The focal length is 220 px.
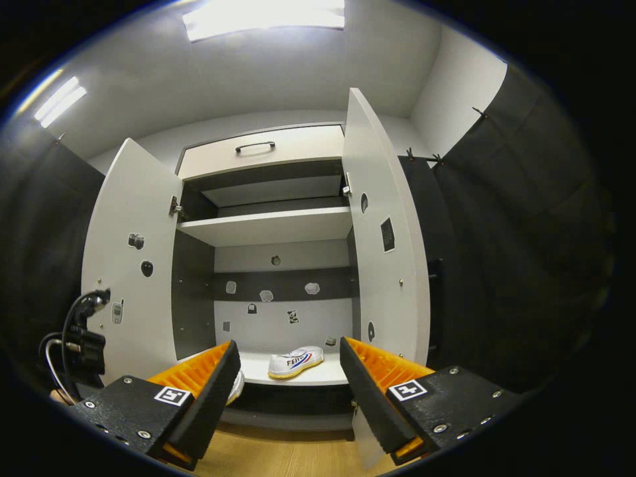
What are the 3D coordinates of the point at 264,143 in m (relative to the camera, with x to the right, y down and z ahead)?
(-0.159, -0.342, 0.592)

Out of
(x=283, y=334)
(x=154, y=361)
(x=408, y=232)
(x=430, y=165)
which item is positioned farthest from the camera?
(x=430, y=165)

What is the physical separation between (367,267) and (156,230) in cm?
51.7

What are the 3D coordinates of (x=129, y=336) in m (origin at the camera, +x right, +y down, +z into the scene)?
(-0.385, 0.239, 0.265)

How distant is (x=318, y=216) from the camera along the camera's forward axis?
57.1 centimetres

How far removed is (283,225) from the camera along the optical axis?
62.0 cm

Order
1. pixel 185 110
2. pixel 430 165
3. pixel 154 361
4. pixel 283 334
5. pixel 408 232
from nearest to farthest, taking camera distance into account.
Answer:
1. pixel 408 232
2. pixel 154 361
3. pixel 283 334
4. pixel 430 165
5. pixel 185 110

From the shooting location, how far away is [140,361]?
0.882 feet

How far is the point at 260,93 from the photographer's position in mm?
1698

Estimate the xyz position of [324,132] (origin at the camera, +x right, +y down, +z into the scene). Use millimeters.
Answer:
(36, -395, 620)

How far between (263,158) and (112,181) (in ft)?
1.415

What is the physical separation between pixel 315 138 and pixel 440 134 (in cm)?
173.1

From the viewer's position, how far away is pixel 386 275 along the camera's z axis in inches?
11.50

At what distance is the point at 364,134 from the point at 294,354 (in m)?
0.649

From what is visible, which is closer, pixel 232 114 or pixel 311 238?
pixel 311 238

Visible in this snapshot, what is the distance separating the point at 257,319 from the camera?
78.6 centimetres

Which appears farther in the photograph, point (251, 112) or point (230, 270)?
point (251, 112)

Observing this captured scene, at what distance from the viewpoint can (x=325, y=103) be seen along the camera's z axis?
76.33 inches

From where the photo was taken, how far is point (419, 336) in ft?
0.588

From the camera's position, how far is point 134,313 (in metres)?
0.303

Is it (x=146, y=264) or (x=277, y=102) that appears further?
(x=277, y=102)

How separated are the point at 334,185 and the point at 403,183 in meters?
0.545

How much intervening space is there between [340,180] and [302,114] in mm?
1848
